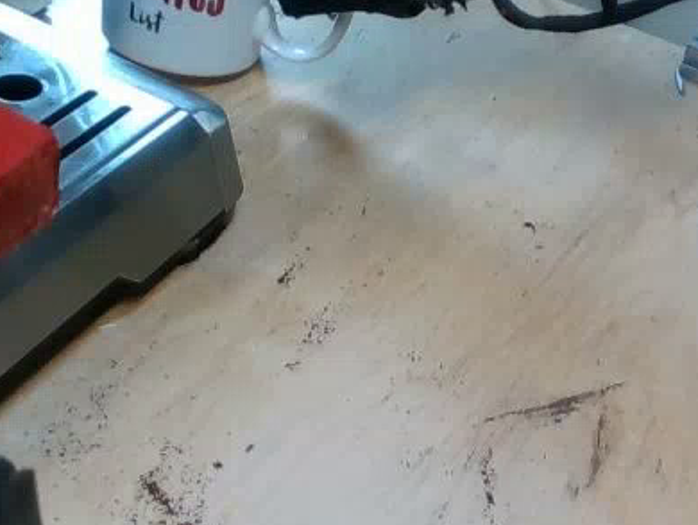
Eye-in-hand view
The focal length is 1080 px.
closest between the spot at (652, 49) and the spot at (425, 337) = the spot at (425, 337)
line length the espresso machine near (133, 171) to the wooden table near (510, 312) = 162mm
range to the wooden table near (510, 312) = 444mm
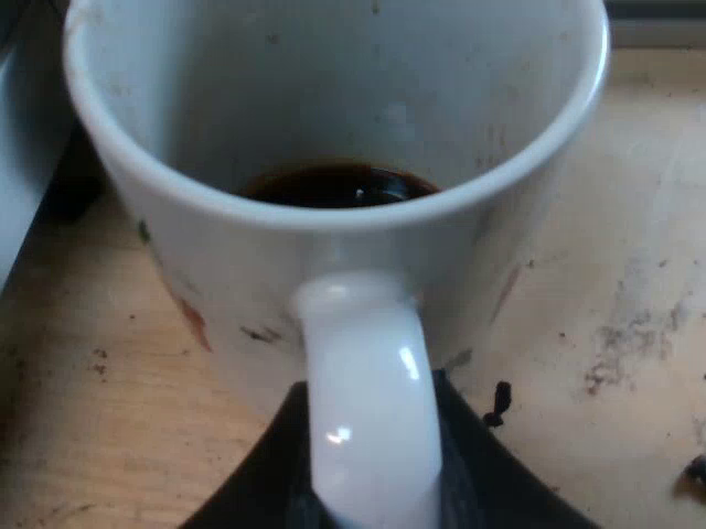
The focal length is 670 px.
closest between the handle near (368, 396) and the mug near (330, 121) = the handle
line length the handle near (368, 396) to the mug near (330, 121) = 104mm
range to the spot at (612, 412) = 170mm
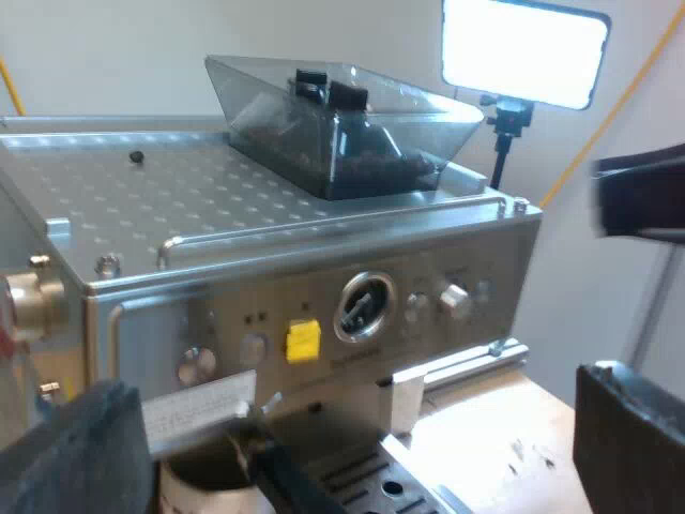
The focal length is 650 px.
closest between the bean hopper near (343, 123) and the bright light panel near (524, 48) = the bean hopper
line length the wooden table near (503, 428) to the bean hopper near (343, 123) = 483mm
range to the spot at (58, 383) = 316mm
